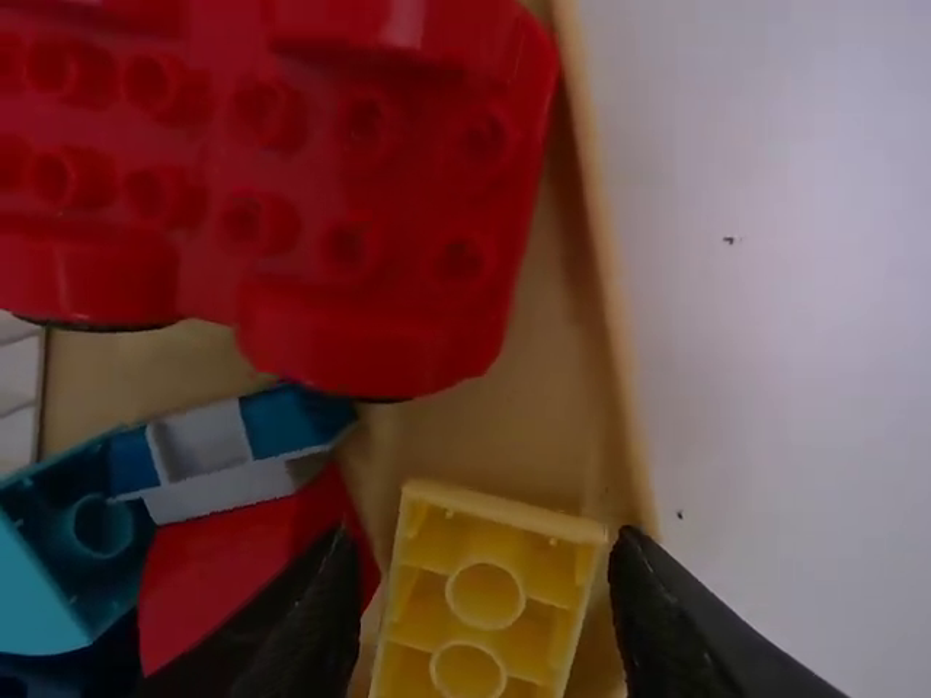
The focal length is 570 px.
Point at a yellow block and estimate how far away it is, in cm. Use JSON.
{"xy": [488, 599], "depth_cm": 9.6}
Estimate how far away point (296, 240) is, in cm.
8.3
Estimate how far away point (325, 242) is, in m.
0.08
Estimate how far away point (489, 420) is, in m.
0.11
